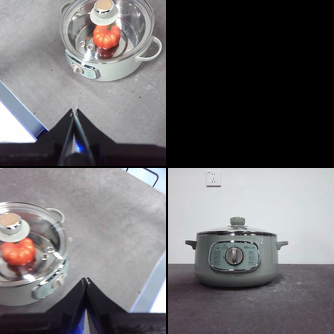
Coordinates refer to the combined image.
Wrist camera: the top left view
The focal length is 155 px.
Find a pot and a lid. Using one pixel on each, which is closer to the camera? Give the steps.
Pot: at (113, 69), depth ≈ 39.5 cm
Lid: at (78, 20), depth ≈ 48.2 cm
Compare the depths: 39.5 < 48.2
Closer to the camera: pot
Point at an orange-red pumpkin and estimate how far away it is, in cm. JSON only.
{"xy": [107, 36], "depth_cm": 42.8}
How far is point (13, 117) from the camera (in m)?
0.509
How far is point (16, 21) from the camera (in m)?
0.665
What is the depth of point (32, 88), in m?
0.539
